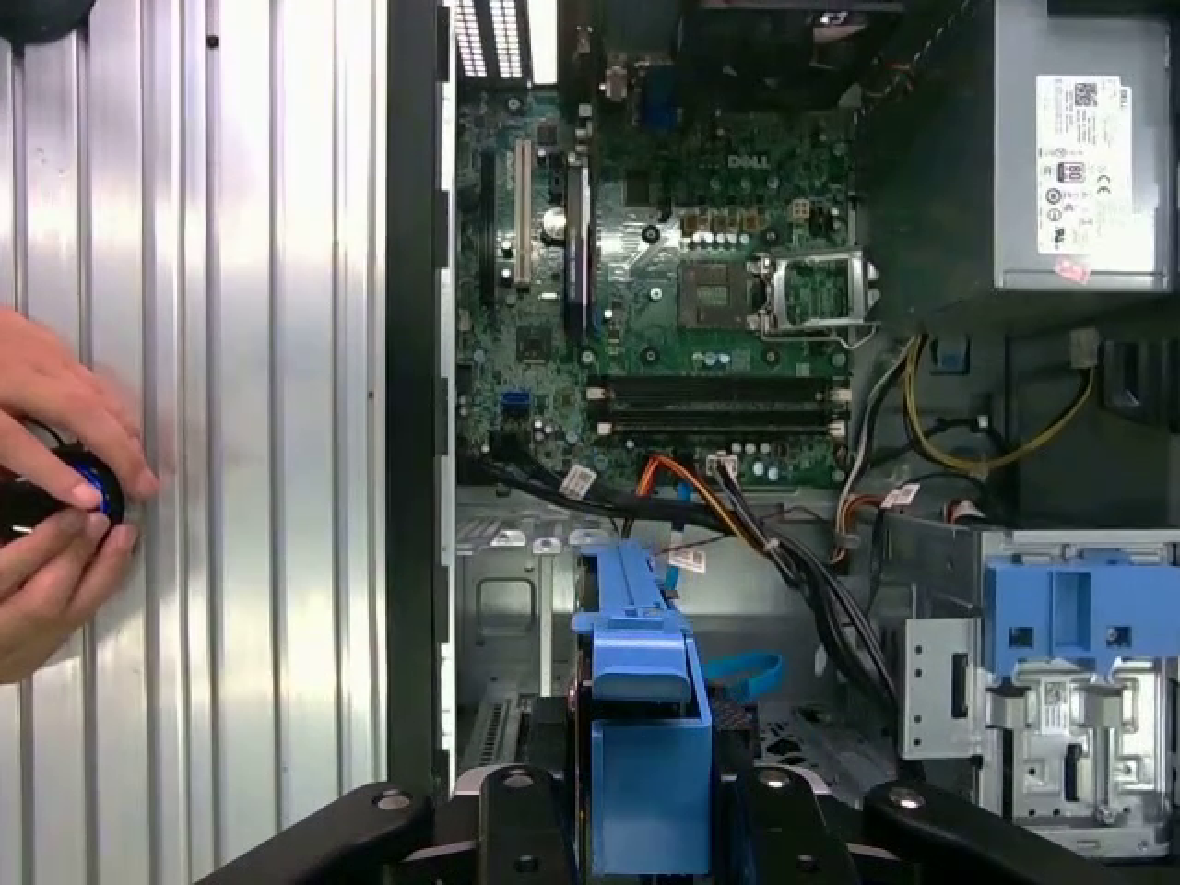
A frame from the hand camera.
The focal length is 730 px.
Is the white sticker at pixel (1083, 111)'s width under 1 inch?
No.

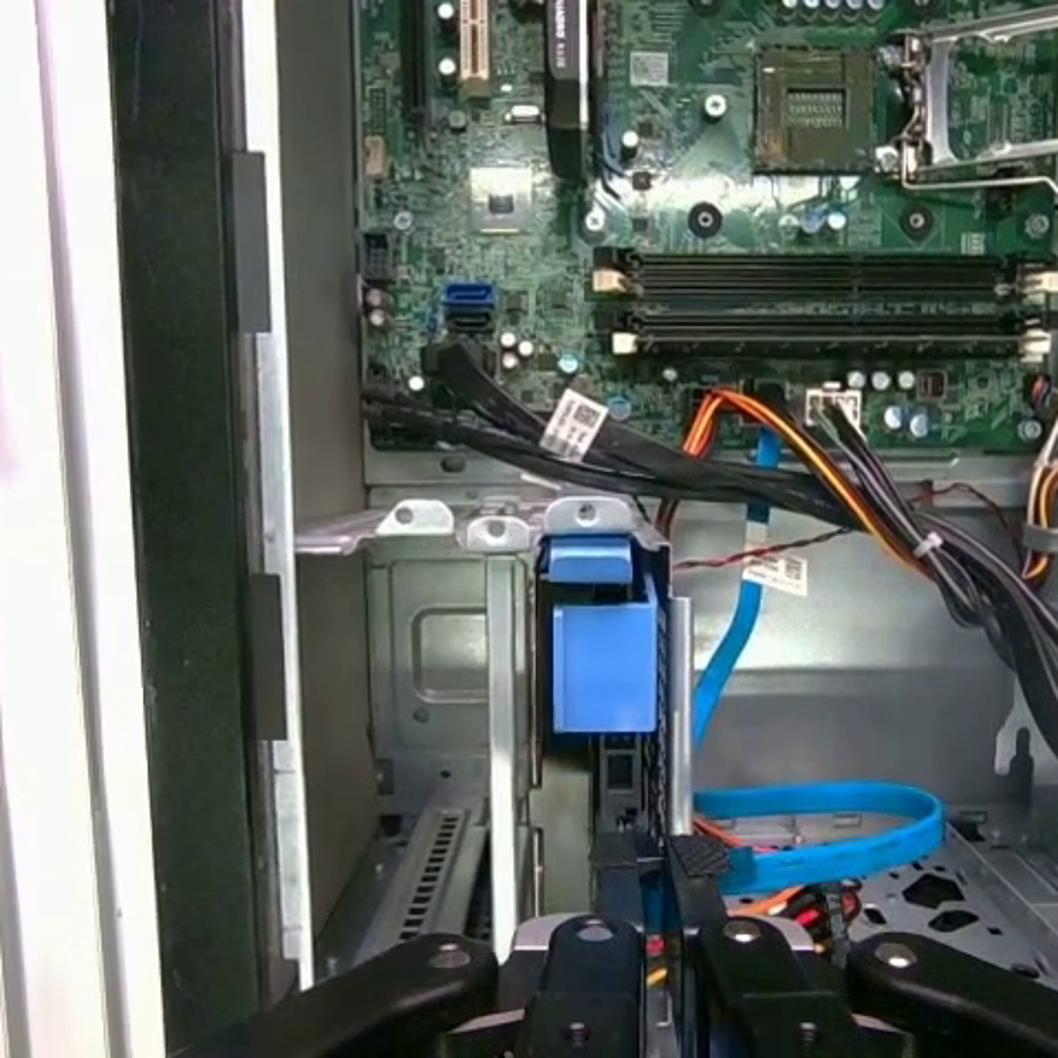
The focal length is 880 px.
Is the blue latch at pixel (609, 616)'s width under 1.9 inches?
Yes.

